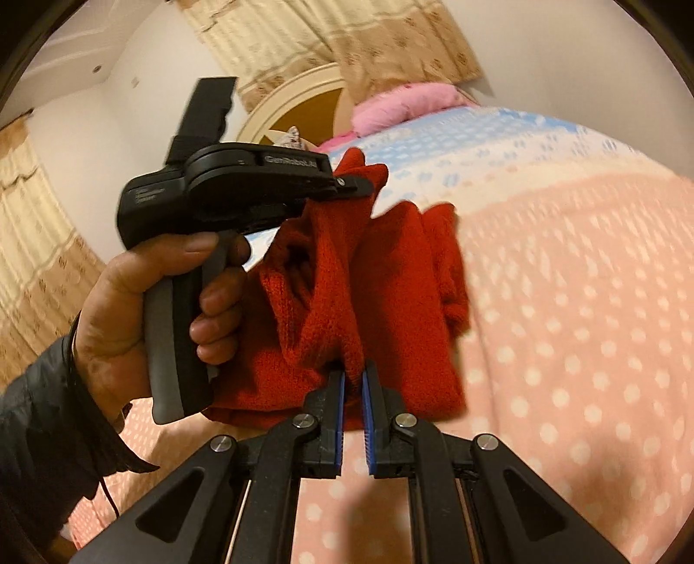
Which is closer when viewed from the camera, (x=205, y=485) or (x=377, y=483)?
(x=205, y=485)

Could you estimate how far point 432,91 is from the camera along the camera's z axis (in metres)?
0.89

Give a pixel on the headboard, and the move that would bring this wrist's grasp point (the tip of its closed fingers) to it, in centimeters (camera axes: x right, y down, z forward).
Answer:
(303,100), offset (-29.6, -129.0, 119.9)

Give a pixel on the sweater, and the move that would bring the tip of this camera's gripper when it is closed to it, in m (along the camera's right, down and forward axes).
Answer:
(403, 282), offset (0.029, -0.046, 0.023)

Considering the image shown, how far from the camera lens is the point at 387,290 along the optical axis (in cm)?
15.2

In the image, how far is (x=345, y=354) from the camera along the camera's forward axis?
106mm

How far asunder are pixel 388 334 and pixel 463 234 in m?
0.14

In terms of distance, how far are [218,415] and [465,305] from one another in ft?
0.59

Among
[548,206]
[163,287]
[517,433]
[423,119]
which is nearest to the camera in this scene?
[517,433]

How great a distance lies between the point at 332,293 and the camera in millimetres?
108

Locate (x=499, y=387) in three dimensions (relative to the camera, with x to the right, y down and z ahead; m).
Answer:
(0.071, 0.042, 0.108)

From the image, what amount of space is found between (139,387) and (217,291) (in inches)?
3.04

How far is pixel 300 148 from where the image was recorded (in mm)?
1457

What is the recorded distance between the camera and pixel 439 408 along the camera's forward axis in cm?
11.0

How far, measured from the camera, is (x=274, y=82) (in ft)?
4.14

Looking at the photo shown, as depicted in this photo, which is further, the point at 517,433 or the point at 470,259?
the point at 470,259

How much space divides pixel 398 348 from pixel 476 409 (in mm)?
50

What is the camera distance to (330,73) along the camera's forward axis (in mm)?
1193

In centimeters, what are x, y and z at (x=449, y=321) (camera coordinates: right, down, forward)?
(5.7, 1.3, 14.5)
